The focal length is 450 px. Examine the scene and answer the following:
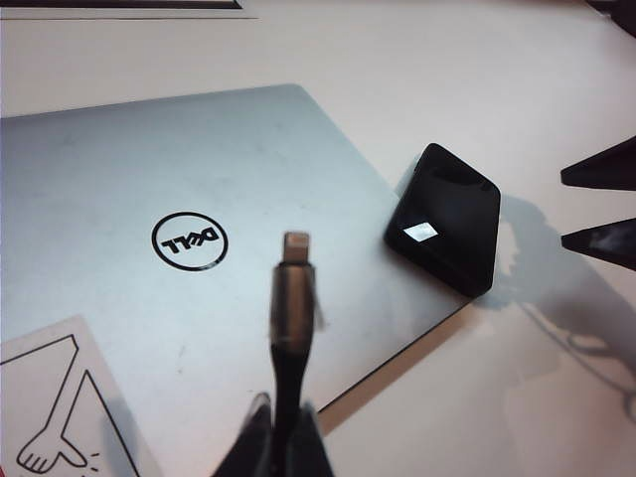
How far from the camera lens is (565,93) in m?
0.662

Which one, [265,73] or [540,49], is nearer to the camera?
[265,73]

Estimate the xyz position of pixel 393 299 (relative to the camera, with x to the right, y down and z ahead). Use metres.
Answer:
(0.041, 0.037, 0.279)

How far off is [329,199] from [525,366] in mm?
176

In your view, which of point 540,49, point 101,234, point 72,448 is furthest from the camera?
point 540,49

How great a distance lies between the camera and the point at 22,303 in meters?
0.197

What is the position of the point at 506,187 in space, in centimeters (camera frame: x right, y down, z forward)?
(17.6, -5.1, 44.2)

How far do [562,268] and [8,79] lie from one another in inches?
17.59

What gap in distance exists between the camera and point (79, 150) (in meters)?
0.259

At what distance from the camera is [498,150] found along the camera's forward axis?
0.481 m

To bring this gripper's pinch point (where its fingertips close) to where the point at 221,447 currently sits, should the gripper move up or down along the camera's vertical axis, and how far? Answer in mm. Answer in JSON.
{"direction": "down", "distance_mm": 50}

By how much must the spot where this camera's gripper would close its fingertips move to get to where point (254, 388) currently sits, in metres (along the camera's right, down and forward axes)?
(-0.024, 0.032, 0.118)

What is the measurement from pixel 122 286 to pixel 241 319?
5.9cm

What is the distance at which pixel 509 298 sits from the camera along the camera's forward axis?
0.345m

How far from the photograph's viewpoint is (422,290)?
0.963 feet

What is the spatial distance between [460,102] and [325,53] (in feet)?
0.542

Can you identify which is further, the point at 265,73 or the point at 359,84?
the point at 359,84

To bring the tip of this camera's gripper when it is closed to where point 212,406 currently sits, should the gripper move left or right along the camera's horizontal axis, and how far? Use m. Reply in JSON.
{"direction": "left", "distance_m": 0.041}

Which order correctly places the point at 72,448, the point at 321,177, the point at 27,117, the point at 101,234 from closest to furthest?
the point at 72,448
the point at 101,234
the point at 27,117
the point at 321,177

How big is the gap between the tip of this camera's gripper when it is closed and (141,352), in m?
0.132

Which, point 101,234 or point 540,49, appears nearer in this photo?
point 101,234

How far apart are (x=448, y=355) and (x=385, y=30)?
435 mm

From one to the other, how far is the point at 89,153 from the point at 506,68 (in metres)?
0.575

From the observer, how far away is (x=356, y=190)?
0.329 m

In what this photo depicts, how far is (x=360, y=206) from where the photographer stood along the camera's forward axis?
32.1 centimetres

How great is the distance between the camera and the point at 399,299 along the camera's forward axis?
0.281 m

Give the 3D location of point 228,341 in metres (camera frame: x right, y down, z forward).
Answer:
(-0.048, 0.050, 0.222)
